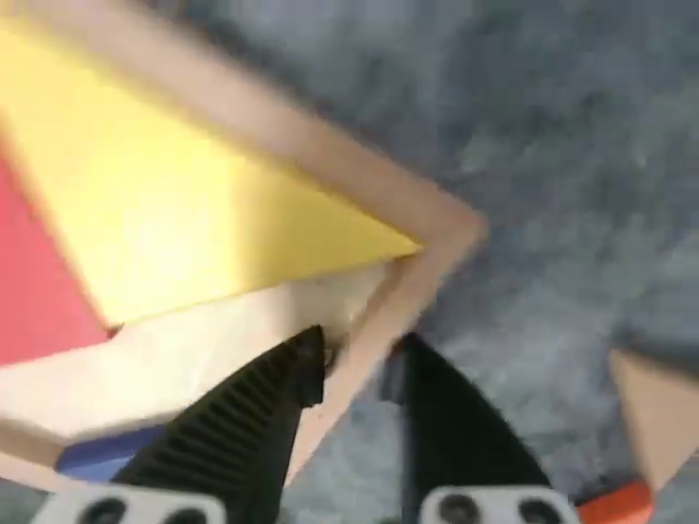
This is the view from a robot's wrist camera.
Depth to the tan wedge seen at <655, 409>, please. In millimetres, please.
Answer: 121
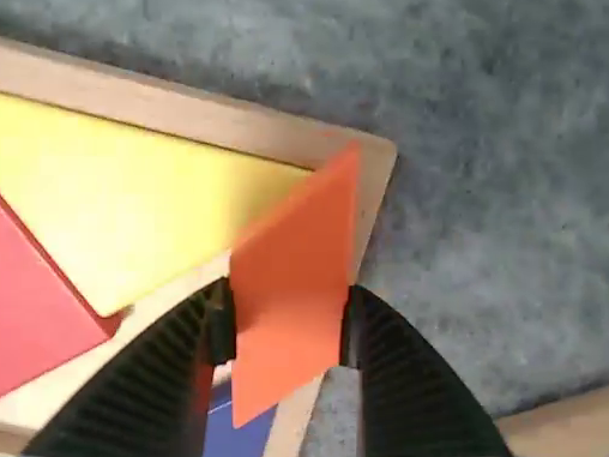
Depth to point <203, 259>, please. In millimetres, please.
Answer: 132
